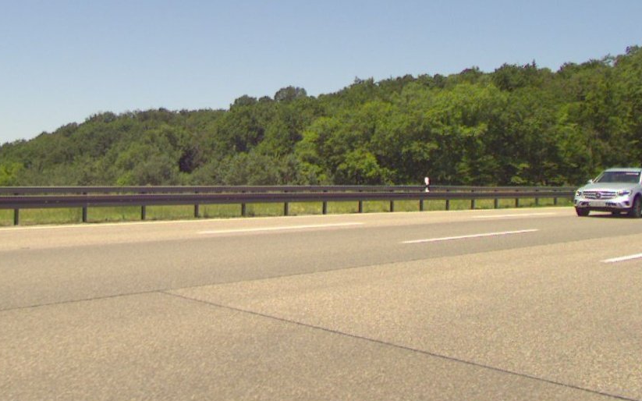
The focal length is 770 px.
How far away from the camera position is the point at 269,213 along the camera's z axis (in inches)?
981

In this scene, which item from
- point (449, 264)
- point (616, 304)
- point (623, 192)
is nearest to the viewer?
point (616, 304)

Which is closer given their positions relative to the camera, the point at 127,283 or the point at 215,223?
the point at 127,283

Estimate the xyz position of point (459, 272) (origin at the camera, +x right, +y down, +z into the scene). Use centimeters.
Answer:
(183, 94, 1134)

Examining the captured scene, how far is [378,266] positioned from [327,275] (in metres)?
1.31

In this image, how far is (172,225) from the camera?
18530 millimetres

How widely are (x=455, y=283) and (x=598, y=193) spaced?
63.8 feet

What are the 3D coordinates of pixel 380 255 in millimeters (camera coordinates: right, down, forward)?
(906, 848, 12996)

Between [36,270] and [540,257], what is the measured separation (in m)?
8.28

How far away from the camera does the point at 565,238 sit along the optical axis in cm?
1722

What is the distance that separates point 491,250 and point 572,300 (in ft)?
17.6

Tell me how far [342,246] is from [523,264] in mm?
3209

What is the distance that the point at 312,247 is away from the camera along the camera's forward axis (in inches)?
551

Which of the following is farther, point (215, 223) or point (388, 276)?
point (215, 223)

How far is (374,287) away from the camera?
31.5 feet

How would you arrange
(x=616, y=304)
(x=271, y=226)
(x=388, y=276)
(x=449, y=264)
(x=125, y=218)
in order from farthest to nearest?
(x=125, y=218), (x=271, y=226), (x=449, y=264), (x=388, y=276), (x=616, y=304)

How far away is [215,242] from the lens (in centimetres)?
1454

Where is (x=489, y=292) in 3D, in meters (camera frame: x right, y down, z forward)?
(1.88, 1.01, 9.55)

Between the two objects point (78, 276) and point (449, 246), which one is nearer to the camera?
point (78, 276)

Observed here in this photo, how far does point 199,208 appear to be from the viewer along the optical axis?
74.5 ft

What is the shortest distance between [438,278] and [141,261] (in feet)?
13.7

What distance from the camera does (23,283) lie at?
8722 millimetres

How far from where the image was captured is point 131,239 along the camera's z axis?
14556 millimetres
